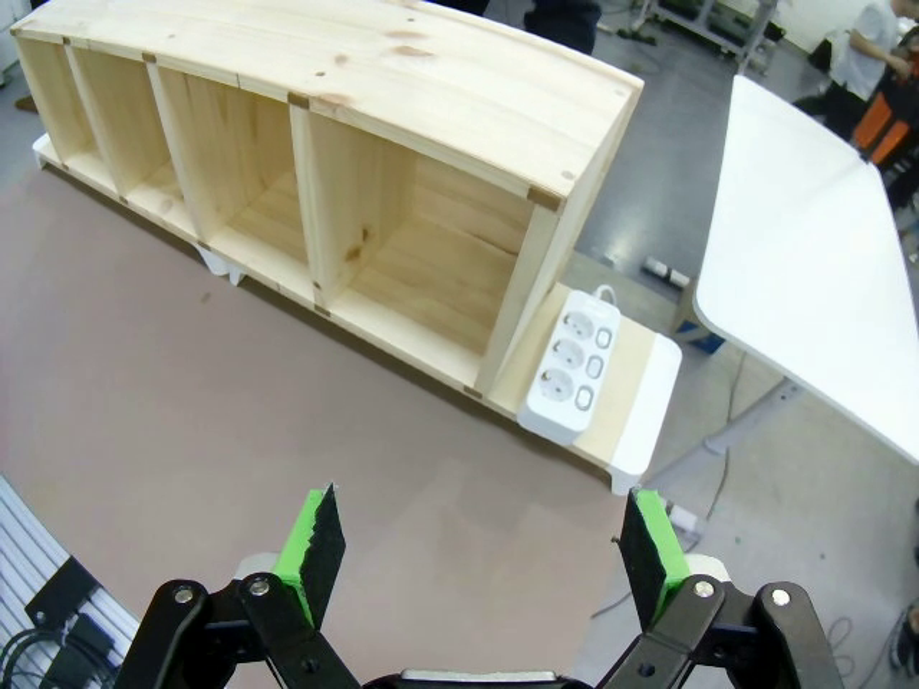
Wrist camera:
The white power strip less wide than 4 cm? Return a boolean. Answer: false
